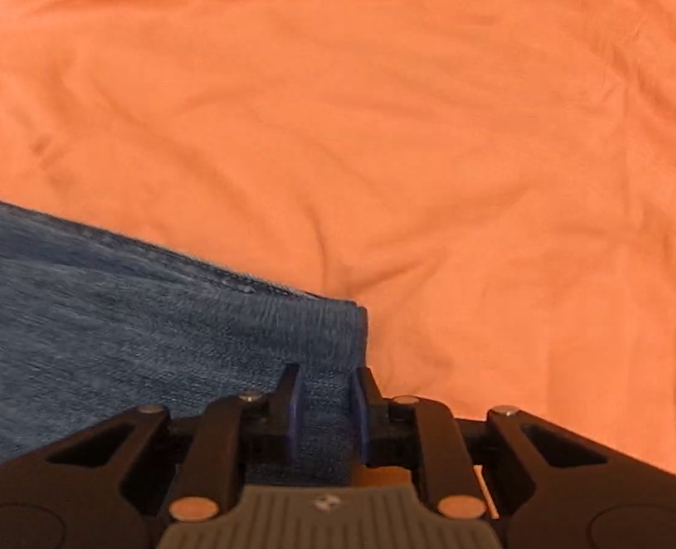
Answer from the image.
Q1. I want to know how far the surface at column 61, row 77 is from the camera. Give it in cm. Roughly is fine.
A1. 24 centimetres

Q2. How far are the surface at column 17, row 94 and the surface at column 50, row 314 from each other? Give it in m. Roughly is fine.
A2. 0.18 metres

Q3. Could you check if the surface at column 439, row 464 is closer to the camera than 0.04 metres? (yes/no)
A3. no

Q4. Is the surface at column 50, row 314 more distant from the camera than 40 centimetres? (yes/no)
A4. no

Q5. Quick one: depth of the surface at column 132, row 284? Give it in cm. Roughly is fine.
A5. 16 centimetres

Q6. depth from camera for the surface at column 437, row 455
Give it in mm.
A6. 73 millimetres

